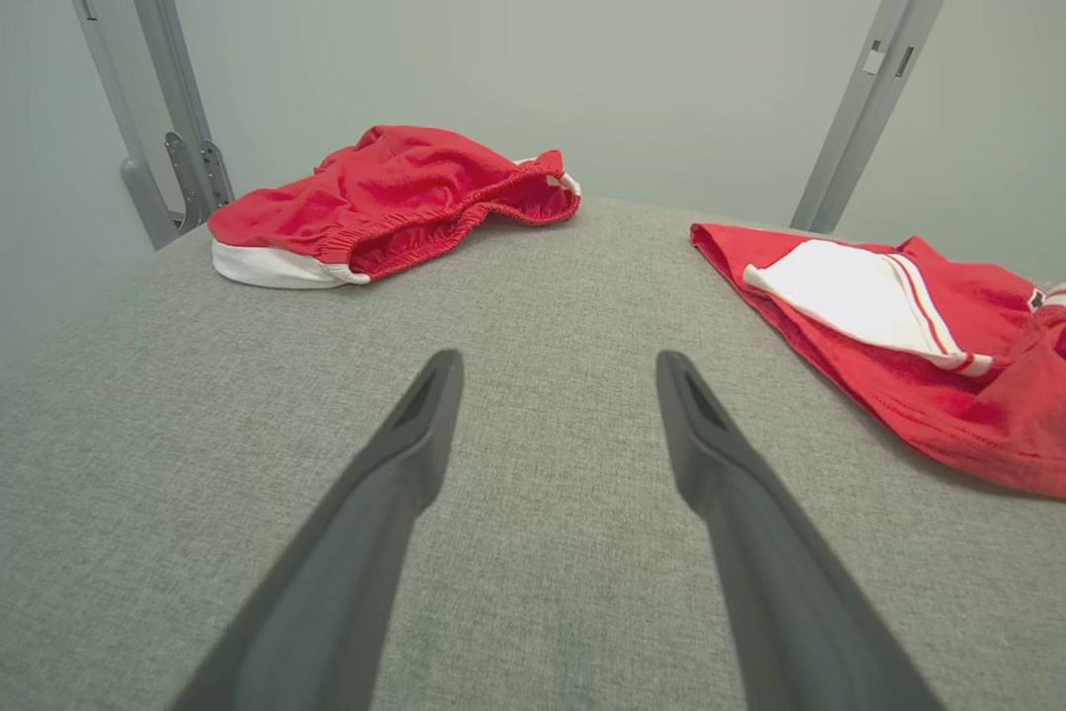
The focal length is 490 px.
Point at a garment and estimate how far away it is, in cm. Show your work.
Pixel: (402, 191)
Edges: (212, 255), (509, 160)
Size in the image = √((509 - 212)² + (255 - 160)²) = 312 px
True size ≈ 20.5 cm
Depth = focal length · true size / size in the image = 490 · 20.5 / 312 = 32.2 cm
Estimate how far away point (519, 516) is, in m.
0.18
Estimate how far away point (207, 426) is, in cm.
20.0
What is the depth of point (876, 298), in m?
0.29
